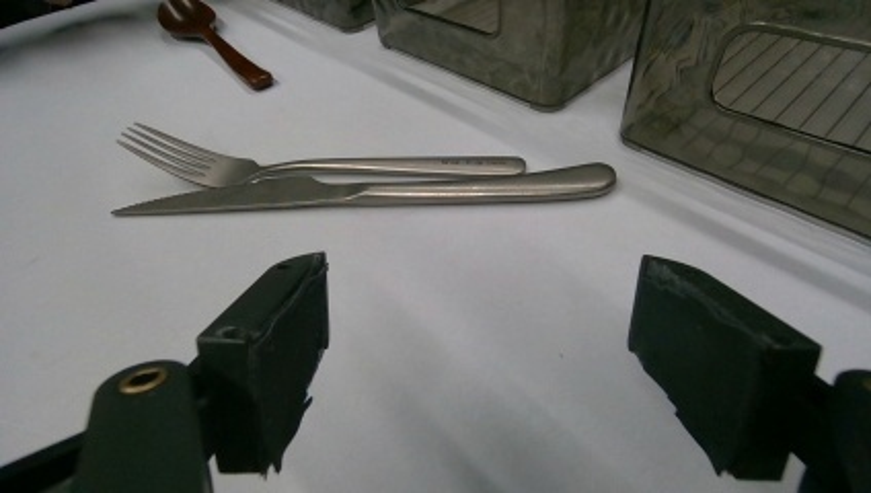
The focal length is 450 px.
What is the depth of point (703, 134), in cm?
17.5
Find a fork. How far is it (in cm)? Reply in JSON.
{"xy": [212, 169], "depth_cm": 22.6}
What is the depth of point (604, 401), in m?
0.127
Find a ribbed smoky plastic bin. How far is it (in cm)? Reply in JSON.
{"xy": [537, 48], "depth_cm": 21.0}
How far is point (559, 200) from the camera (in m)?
0.184
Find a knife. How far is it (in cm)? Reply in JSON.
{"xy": [584, 179], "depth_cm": 18.5}
